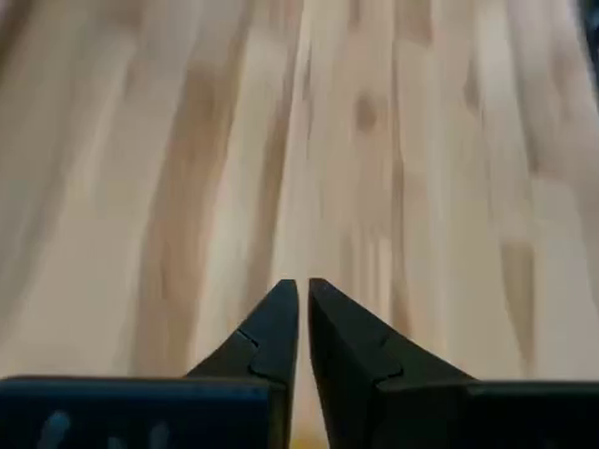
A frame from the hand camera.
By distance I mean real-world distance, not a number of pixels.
Query: How far does point (429, 292) sit from point (26, 40)? Answer in a sentence.
Result: It's about 35.7 centimeters.
Query: Along the viewing direction, how far away is point (429, 292)? Tell me briefly.
Result: 30.2 centimeters or so.
Query: depth of point (170, 70)
Tell me briefly.
Result: Approximately 31.6 centimeters.
Query: depth of point (357, 157)
Tell me briefly.
Result: Approximately 33.1 centimeters.
Query: What's the camera's distance to point (513, 130)? Answer in a sentence.
Result: The camera is 39.1 centimeters from point (513, 130).
Query: how far apart point (357, 157) and point (513, 130)
Tell me briefly.
Result: approx 16.7 centimeters
Query: i need the depth for point (65, 185)
Tell me briefly.
Result: 25.9 centimeters from the camera.
